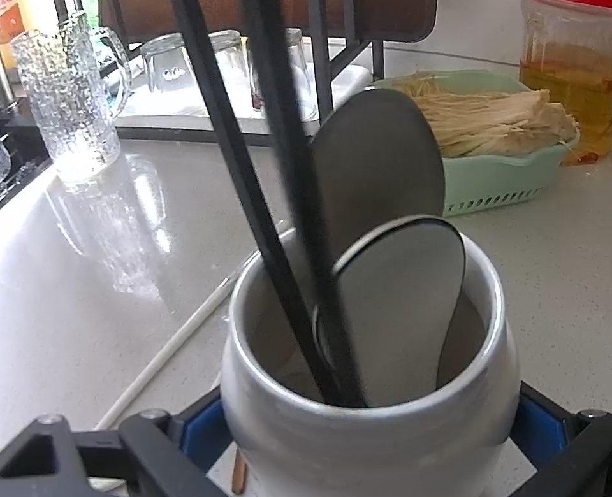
Of the basket located at (496,188) and the crock located at (368,430), the shallower in depth is the crock.
In this image, the point at (176,390) is behind the point at (141,461) by roughly 16.7 centimetres.
Seen from the camera, the jar located at (575,61) lies at a depth of 30.6 centimetres.
